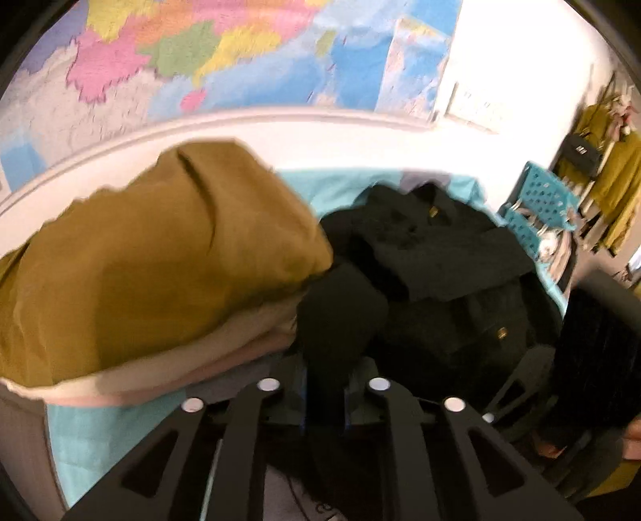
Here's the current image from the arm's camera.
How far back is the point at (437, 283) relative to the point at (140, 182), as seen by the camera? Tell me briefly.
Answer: Close to 8.7cm.
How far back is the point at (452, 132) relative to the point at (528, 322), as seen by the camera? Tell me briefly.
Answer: Close to 12.6cm.
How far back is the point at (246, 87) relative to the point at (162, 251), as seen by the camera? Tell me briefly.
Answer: Close to 8.6cm.
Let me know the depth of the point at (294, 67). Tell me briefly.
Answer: Roughly 23.9cm from the viewpoint.
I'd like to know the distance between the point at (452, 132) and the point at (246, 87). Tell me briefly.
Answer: Approximately 43.2cm.
